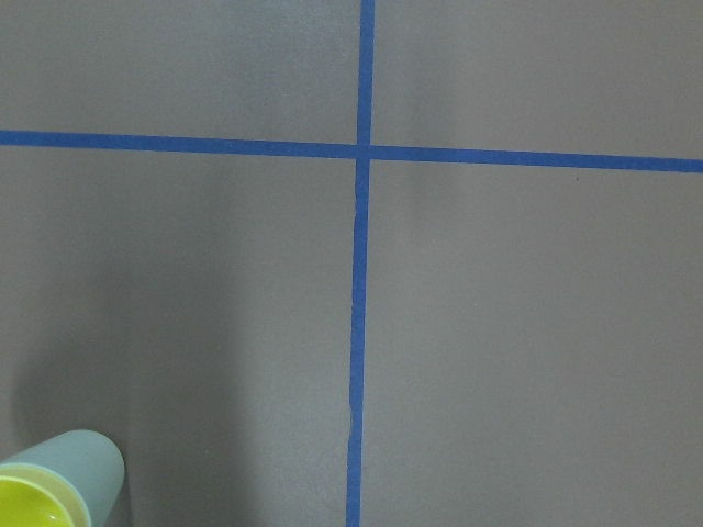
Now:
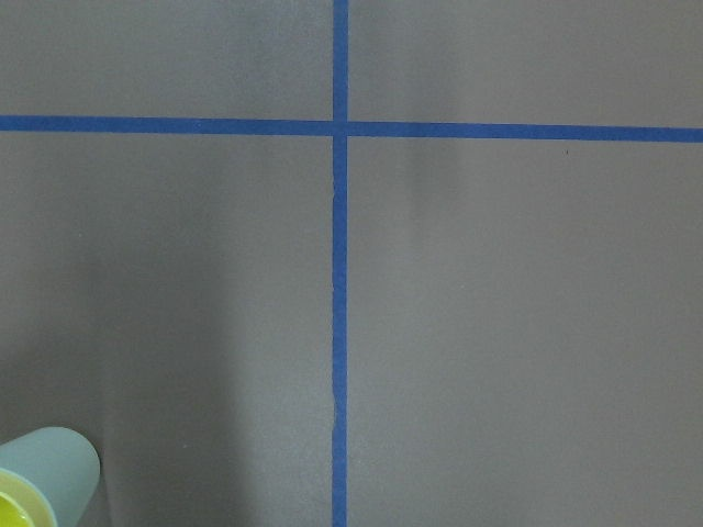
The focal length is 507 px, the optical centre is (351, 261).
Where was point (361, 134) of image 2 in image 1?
[383, 158]
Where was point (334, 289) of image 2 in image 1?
[353, 304]
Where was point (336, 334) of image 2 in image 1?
[354, 347]
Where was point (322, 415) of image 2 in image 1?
[338, 425]
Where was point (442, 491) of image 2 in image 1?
[452, 502]
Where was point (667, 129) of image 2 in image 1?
[670, 160]
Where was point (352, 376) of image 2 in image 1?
[368, 387]
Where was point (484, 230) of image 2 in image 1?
[497, 251]
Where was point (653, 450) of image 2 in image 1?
[655, 468]
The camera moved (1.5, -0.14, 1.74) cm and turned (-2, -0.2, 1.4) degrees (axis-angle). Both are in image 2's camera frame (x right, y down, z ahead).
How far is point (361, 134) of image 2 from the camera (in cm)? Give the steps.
Match in image 1: (383, 158)
Lens distortion: small
Corrected for the turn = (383, 158) rotated by (2, 0.2, -1.4) degrees = (382, 139)
Parallax in x = 382 - 361 = 21 px
Pixels from centre = 382 - 351 = 31 px
Depth = (focal length * move right - pixels from centre * move ahead) / parallax = (507 * 1.5 - 31 * 1.74) / 21 = (760.5 - 53.94) / 21 = 706.56 / 21 = 33.6 cm
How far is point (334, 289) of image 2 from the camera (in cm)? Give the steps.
Match in image 1: (353, 304)
Lens distortion: small
Corrected for the turn = (353, 304) rotated by (2, 0.2, -1.4) degrees = (356, 286)
Parallax in x = 356 - 334 = 22 px
Pixels from centre = 356 - 351 = 5 px
Depth = (focal length * move right - pixels from centre * move ahead) / parallax = (507 * 1.5 - 5 * 1.74) / 22 = (760.5 - 8.7) / 22 = 751.8 / 22 = 34.2 cm
